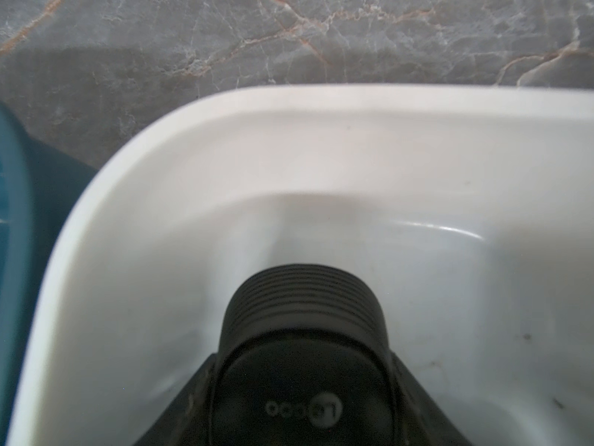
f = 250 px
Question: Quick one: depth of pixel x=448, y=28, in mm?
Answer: 119

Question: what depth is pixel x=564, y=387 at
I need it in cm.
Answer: 8.7

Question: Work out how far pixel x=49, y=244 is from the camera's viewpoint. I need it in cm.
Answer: 6.2

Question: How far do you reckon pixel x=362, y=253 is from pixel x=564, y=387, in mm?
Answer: 83

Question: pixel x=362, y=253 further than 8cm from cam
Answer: Yes

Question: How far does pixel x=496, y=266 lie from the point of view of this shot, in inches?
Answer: 3.8

